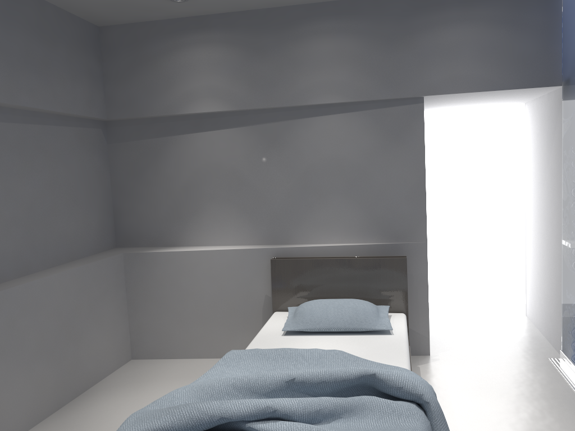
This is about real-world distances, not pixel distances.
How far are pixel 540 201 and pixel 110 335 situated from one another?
3669 millimetres

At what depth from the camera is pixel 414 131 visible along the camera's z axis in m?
3.76

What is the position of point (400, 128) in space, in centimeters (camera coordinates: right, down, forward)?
(86, -66, 378)

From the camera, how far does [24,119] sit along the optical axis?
3.33 m

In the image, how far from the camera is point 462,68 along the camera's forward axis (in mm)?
3619

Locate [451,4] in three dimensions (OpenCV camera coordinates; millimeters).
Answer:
(1184, -1523, 3588)

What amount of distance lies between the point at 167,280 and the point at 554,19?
3472 mm

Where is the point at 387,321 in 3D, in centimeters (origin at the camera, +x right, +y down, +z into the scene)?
(66, 70, 330)

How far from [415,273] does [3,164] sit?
2972 mm

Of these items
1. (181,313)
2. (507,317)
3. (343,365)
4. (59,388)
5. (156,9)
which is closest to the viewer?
(343,365)

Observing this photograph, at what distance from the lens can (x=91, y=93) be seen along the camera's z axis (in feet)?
12.9

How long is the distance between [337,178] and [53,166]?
6.92 feet

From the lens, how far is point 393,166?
3.82 meters

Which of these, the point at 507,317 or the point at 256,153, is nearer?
the point at 256,153

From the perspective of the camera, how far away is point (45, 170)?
352 cm

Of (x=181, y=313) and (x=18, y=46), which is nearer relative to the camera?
(x=18, y=46)

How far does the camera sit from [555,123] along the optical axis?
12.3 ft

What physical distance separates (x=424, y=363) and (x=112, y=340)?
2.41m

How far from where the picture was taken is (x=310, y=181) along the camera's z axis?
13.0ft

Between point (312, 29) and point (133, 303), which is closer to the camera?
point (312, 29)

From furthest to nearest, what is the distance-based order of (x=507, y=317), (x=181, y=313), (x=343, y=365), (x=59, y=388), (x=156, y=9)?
(x=507, y=317), (x=181, y=313), (x=156, y=9), (x=59, y=388), (x=343, y=365)

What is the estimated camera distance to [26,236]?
332 centimetres

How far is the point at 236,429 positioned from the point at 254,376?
323mm
